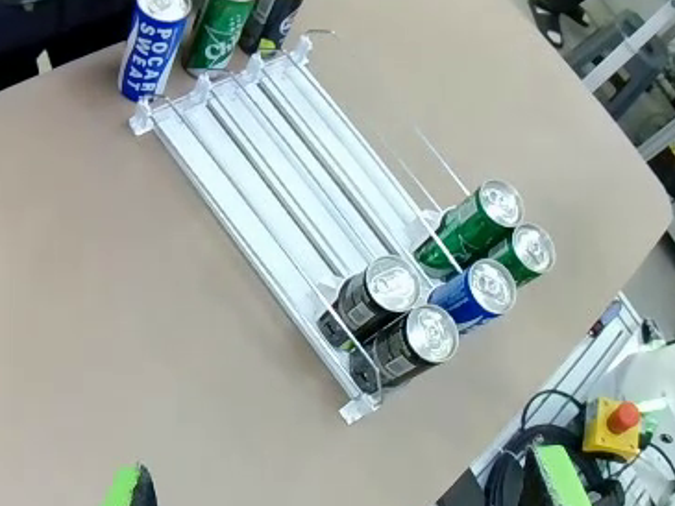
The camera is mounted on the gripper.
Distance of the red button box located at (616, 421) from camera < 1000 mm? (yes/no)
Yes.

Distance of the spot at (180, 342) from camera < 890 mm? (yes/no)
Yes.

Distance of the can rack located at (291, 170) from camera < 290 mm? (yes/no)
No.

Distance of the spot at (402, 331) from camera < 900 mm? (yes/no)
Yes.

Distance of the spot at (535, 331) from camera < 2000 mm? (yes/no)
Yes.

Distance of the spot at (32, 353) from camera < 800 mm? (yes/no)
Yes.

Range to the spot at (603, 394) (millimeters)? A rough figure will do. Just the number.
973

